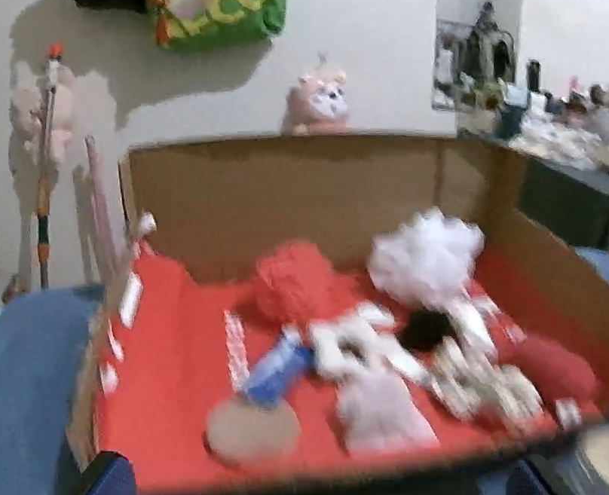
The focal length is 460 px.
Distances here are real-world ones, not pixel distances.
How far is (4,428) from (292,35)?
1156mm

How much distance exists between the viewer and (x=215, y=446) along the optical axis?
0.24 metres

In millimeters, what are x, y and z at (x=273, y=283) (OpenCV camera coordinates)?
(-24, 27, 349)

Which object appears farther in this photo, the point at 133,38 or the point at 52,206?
the point at 52,206

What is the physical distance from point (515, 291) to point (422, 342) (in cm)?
13.6

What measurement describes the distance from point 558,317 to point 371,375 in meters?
0.19

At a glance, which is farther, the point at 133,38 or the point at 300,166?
the point at 133,38

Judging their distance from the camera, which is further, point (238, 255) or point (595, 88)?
point (595, 88)

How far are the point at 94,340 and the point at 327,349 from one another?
0.15m

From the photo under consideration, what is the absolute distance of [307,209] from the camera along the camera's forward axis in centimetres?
42.3

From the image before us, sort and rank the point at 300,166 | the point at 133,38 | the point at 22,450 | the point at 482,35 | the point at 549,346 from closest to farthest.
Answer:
the point at 22,450
the point at 549,346
the point at 300,166
the point at 133,38
the point at 482,35

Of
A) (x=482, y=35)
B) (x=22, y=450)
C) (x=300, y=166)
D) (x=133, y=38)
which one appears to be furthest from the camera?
(x=482, y=35)

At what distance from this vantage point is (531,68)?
1.29 m

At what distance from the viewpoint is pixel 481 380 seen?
0.27 metres

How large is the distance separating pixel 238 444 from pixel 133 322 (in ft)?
0.41

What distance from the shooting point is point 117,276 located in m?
0.31

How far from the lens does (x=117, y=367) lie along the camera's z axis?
0.27 m

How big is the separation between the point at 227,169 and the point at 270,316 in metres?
0.13

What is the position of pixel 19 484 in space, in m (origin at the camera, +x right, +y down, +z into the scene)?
(-0.173, 0.132, 0.212)

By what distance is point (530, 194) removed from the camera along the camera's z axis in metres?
1.01

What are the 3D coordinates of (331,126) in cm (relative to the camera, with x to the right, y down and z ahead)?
(6.8, -32.2, 120.0)

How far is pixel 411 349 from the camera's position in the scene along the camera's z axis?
33.5cm

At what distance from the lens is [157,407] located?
257 millimetres
